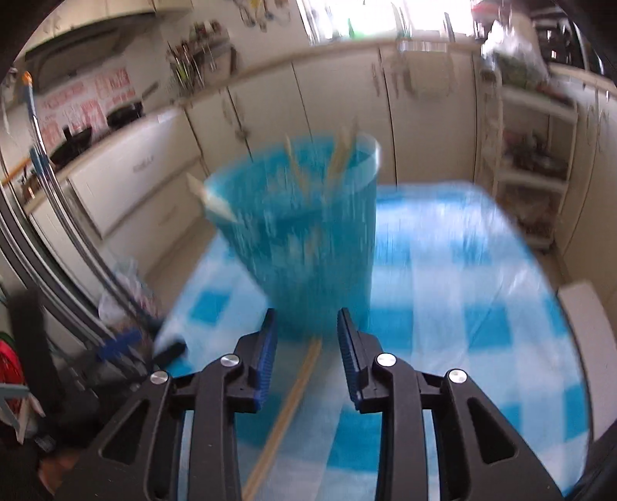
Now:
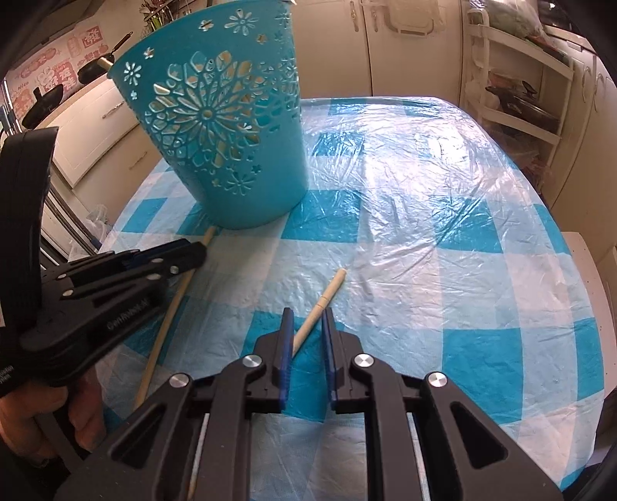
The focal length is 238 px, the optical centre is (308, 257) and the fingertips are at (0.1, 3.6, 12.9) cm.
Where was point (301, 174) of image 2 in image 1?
[367, 298]
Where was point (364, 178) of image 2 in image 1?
[413, 290]
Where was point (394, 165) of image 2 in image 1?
[435, 273]
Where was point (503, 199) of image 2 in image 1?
[519, 298]
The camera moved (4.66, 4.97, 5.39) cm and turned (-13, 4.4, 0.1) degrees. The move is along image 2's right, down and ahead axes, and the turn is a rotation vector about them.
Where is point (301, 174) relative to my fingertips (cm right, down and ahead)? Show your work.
Same point in image 1: (367, 298)
Lens distortion: small
Without the rotation = (367, 298) rotated by (13, -4.4, -0.1) degrees = (347, 243)
Parallax in y = 243 − 174 = 69 px
Pixels from centre = 243 − 257 = -14 px
Depth = (focal length × move down − pixels from centre × move ahead) ÷ parallax = (238 × 4.97 − (-14) × 5.39) ÷ 69 = (1182.86 − (-75.46)) ÷ 69 = 1258.32 ÷ 69 = 18.2 cm
Right of the camera ≈ -0.5 cm
Down from the camera ≈ -6.7 cm
From the fingertips = (right, down, depth) − fingertips = (-0.5, -6.7, 18.2) − (0.1, 3.6, 12.9) = (-0.6, -10.3, 5.3) cm
Would closing now pinch that exact spot? no
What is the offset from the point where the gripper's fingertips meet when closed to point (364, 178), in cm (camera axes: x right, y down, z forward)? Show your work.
Same point in image 1: (413, 290)
Lens distortion: too large to triangulate
Depth ≈ 19.6 cm
Right of the camera ≈ 4.9 cm
Down from the camera ≈ -7.0 cm
From the fingertips = (right, down, depth) − fingertips = (4.9, -7.0, 19.6) − (0.1, 3.6, 12.9) = (4.8, -10.6, 6.7) cm
Would closing now pinch that exact spot? no
